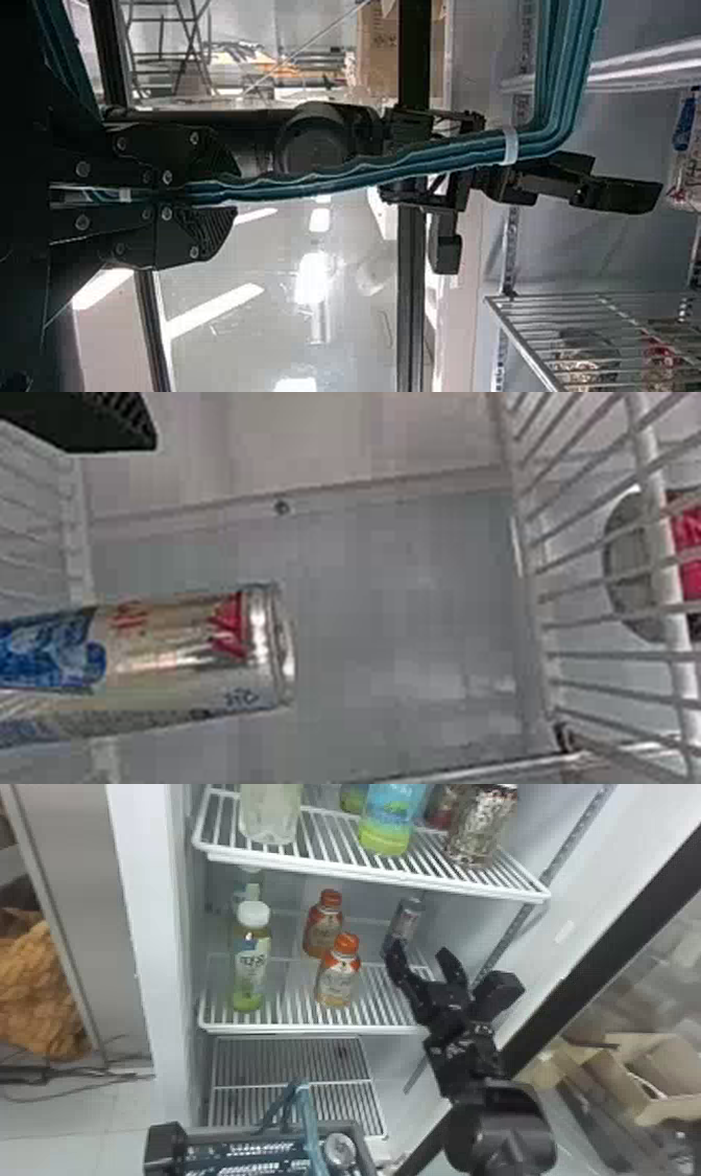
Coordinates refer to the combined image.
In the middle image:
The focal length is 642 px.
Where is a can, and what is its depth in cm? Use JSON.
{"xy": [116, 667], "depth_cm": 23.9}
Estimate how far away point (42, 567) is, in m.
0.383
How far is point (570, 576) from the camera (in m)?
0.407
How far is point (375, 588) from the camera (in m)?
0.417
